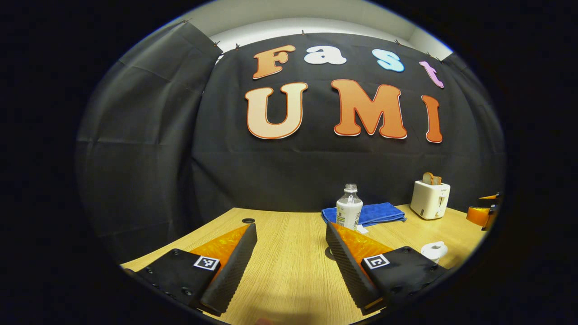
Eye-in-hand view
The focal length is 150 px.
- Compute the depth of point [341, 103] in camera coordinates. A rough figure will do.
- Estimated at 0.61 m.
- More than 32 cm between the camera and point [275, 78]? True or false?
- true
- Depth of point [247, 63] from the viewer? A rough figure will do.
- I'd say 0.76 m.
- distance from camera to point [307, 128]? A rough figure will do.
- The camera is 0.66 m from point [307, 128].
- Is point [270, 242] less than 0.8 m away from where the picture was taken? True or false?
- true
